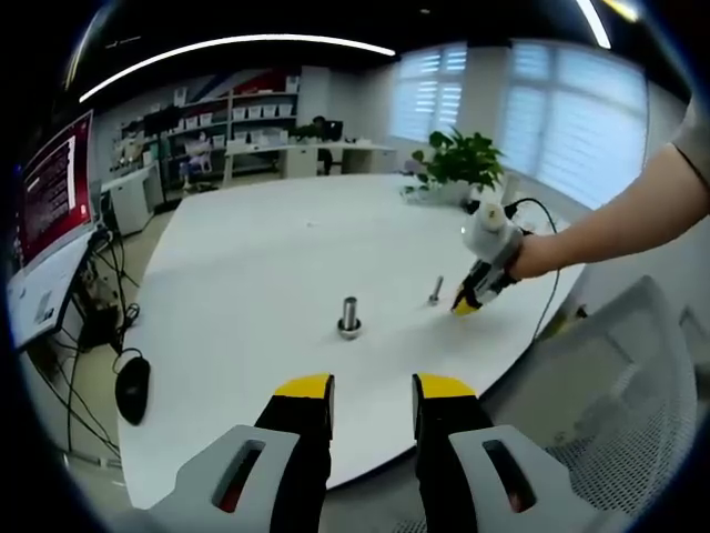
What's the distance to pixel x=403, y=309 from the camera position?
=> It's about 41.0 centimeters away.
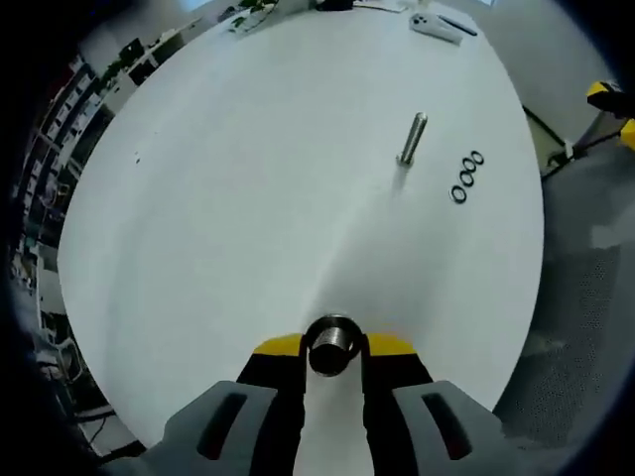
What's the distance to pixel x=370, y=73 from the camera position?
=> It's about 22.3 centimeters away.
